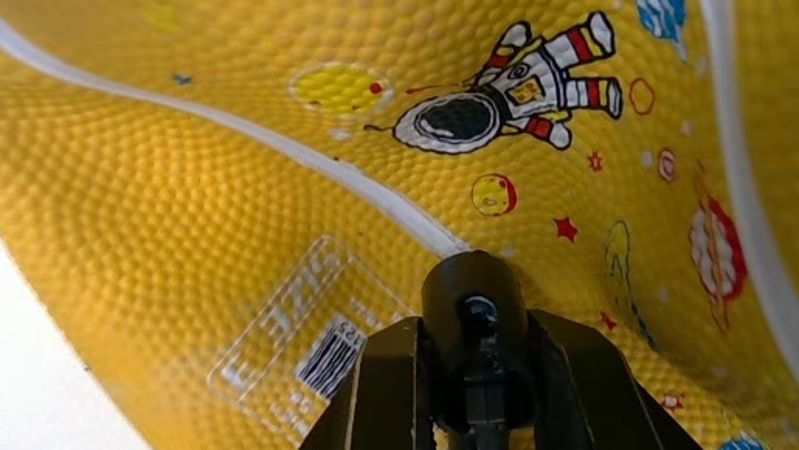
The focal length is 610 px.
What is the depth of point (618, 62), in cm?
7.2
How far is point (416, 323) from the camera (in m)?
0.10
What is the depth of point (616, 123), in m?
0.08
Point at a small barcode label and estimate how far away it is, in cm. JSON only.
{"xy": [329, 359], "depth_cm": 10.6}
